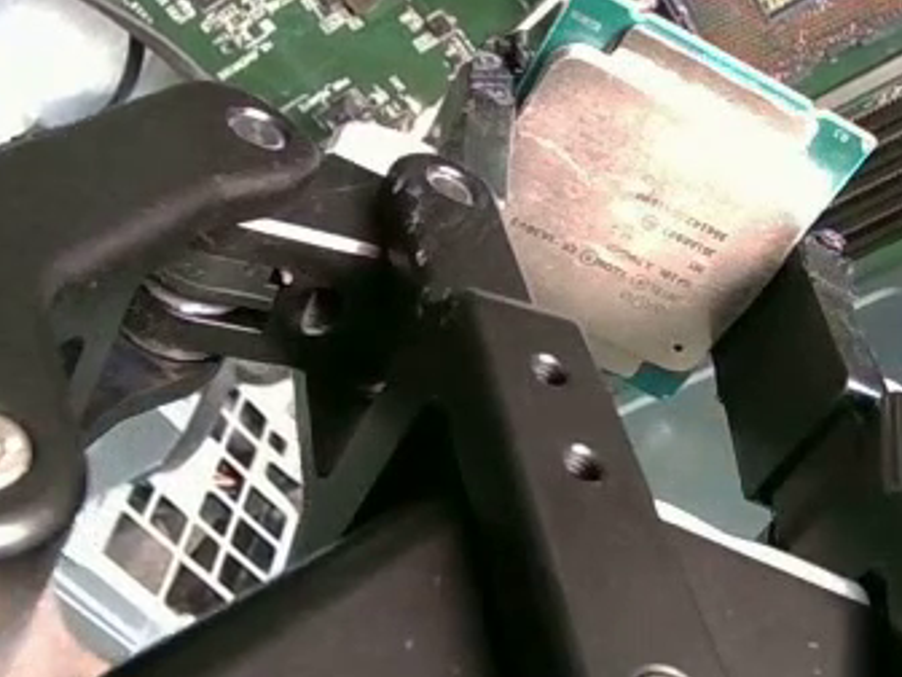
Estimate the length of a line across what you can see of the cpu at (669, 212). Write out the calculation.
Real span ~ 4.2 cm
Edge pixels: (510, 122), (774, 272)
Span in pixels = sqrt((774 - 510)**2 + (272 - 122)**2) = 304 px
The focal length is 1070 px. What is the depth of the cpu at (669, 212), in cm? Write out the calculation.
Distance from the camera = focal length * real span / span in pixels = 1070 * 4.2 / 304 = 14.8 cm
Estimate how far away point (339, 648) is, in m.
0.065
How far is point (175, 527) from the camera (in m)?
0.286
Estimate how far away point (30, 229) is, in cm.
8.0
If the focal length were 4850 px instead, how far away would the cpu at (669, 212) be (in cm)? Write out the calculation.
Distance from the camera = focal length * real span / span in pixels = 4850 * 4.2 / 304 = 67.0 cm
